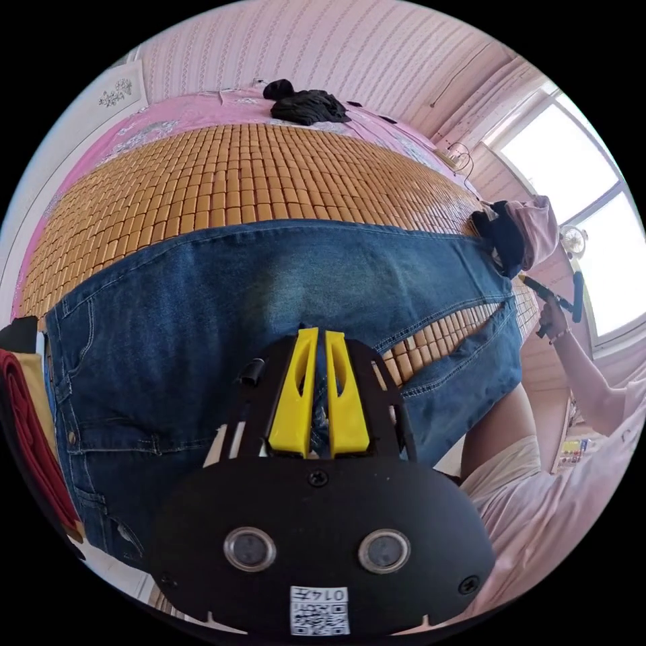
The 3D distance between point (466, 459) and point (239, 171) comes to 868 mm.
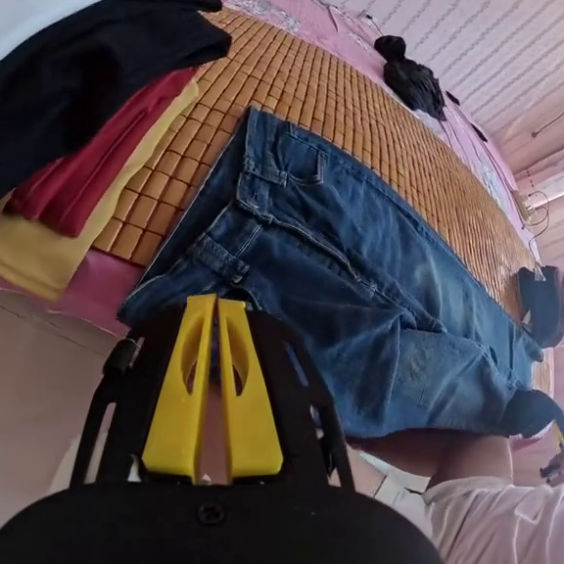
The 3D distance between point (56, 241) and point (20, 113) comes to 145 mm.
